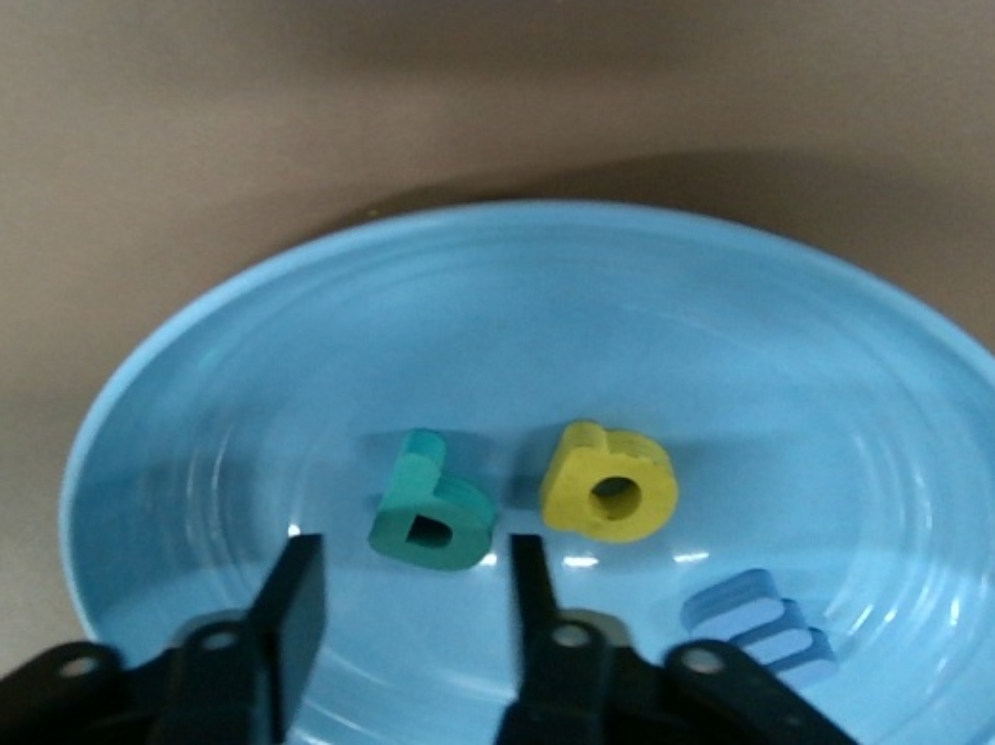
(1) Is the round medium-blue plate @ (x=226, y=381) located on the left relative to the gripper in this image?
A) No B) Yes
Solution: B)
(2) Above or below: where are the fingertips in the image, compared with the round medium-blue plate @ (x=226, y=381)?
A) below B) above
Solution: A)
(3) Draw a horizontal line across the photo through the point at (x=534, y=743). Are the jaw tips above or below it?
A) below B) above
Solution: B)
